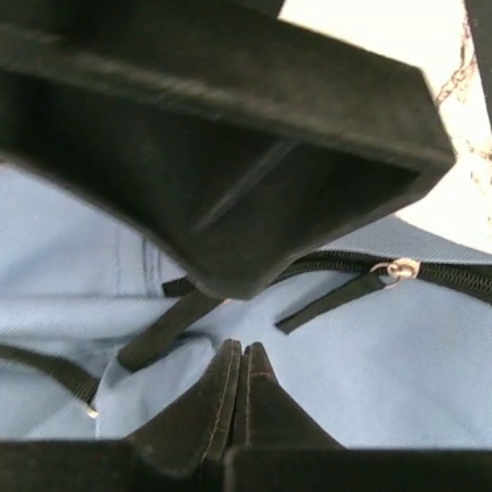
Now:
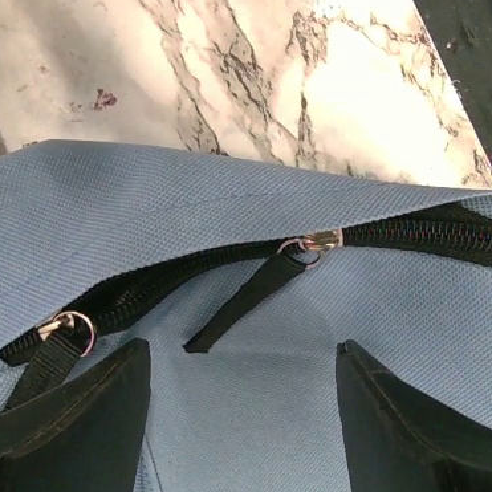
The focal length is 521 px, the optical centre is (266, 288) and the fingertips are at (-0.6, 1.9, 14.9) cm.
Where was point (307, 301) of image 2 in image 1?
[375, 313]
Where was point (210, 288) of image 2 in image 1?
[310, 285]
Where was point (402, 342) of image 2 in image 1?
[436, 357]
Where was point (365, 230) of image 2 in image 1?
[435, 269]
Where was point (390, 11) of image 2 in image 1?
[473, 132]
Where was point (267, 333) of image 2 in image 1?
[337, 329]
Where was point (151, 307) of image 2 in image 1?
[267, 287]
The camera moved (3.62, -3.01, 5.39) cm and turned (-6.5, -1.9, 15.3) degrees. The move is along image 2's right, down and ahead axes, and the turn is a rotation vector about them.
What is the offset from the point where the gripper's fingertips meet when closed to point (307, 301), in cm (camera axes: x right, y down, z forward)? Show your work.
In image 1: (375, 313)
Lens distortion: small
Without the rotation = (375, 313) rotated by (6.5, 1.9, -15.3) degrees = (388, 222)
Disparity in x = 388 − 307 = 81 px
Pixels from centre = 388 − 266 = 122 px
Depth = (focal length × move right − pixels from centre × move ahead) / disparity = (521 × 3.62 − 122 × 5.39) / 81 = (1886.02 − 657.58) / 81 = 1228.44 / 81 = 15.2 cm
Right of the camera = (x − centre x) × depth / focal length = (307 − 266) × 15.2 / 521 = 1.2 cm
Down from the camera = (y − centre y) × depth / focal length = (301 − 288) × 15.2 / 521 = 0.4 cm
From the fingertips = (right, down, depth) − fingertips = (1.2, 0.4, 15.2) − (-0.6, 1.9, 14.9) = (1.8, -1.5, 0.3) cm
Is that point where the fingertips would close? maybe
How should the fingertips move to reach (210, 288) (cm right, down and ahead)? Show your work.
In image 1: (310, 285)
Lens distortion: small
Without the rotation = (310, 285) rotated by (6.5, 1.9, -15.3) degrees = (317, 212)
Disparity in x = 317 − 210 = 107 px
Pixels from centre = 317 − 266 = 51 px
Depth = (focal length × move right − pixels from centre × move ahead) / disparity = (521 × 3.62 − 51 × 5.39) / 107 = (1886.02 − 274.89) / 107 = 1611.13 / 107 = 15.1 cm
Right of the camera = (x − centre x) × depth / focal length = (210 − 266) × 15.1 / 521 = -1.6 cm
Down from the camera = (y − centre y) × depth / focal length = (288 − 288) × 15.1 / 521 = 0.0 cm
From the fingertips = (right, down, depth) − fingertips = (-1.6, 0.0, 15.1) − (-0.6, 1.9, 14.9) = (-1.0, -1.9, 0.2) cm
Is that point where the fingertips would close? no
